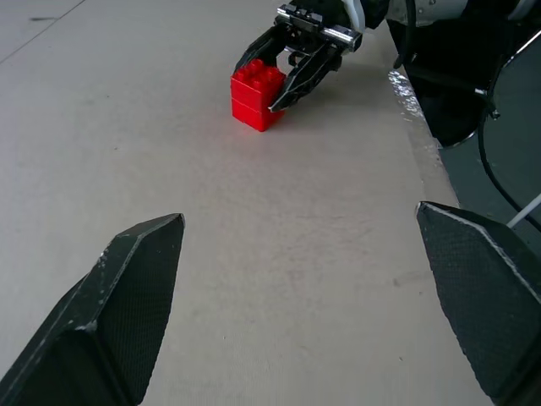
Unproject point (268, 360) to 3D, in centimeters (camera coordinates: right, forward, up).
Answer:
(-0.1, 15.1, -7.1)

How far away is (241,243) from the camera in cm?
19.3

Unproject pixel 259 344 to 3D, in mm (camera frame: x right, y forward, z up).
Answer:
(-5, 156, -66)

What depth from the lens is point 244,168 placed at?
234 millimetres

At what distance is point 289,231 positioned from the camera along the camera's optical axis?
0.660 feet

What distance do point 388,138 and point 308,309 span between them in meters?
0.16

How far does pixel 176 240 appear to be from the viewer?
96mm

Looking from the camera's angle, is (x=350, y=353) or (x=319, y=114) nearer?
(x=350, y=353)

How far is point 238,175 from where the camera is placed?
9.04 inches

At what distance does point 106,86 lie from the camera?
0.955 ft

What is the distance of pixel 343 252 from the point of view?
19.3 centimetres

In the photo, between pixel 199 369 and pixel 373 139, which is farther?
pixel 373 139

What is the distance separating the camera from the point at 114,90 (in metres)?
0.29

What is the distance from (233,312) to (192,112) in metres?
0.17

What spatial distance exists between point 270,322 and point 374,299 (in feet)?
0.18

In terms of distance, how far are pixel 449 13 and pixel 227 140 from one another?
0.832ft

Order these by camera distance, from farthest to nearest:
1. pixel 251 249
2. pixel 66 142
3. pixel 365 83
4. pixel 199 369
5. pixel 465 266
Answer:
pixel 365 83
pixel 66 142
pixel 251 249
pixel 199 369
pixel 465 266

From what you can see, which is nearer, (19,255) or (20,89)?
(19,255)

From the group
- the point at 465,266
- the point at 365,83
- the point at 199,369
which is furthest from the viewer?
the point at 365,83

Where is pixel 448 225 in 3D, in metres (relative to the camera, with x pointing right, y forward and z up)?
(0.045, 0.083, -0.005)

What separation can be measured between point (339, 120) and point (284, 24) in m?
0.10

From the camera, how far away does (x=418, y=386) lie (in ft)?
0.48

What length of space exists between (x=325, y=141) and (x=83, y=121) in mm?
189
